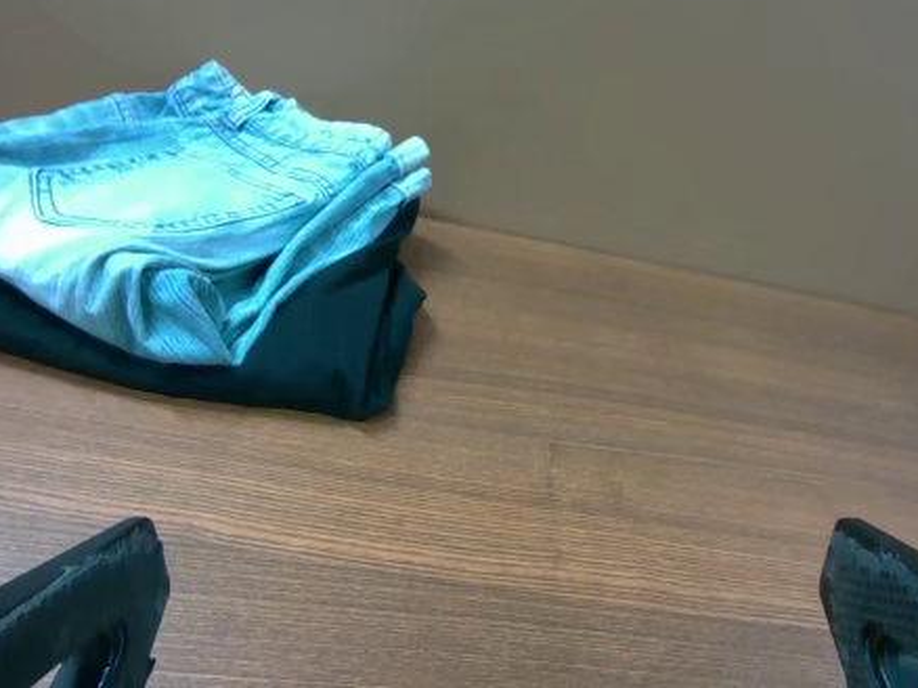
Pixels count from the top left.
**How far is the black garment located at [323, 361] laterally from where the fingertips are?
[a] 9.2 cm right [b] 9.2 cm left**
b

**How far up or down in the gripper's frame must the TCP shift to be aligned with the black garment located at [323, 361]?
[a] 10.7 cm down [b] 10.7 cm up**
a

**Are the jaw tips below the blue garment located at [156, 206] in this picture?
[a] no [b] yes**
b

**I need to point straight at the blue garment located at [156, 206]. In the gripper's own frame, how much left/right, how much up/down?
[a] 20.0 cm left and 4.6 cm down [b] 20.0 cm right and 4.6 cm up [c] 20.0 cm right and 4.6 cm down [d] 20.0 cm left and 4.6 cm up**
a

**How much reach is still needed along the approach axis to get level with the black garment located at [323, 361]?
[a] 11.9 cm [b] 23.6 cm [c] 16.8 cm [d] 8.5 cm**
b

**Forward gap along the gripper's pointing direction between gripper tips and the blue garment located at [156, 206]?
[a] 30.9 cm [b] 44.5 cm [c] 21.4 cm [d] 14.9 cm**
a

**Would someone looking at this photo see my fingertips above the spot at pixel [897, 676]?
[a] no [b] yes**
b

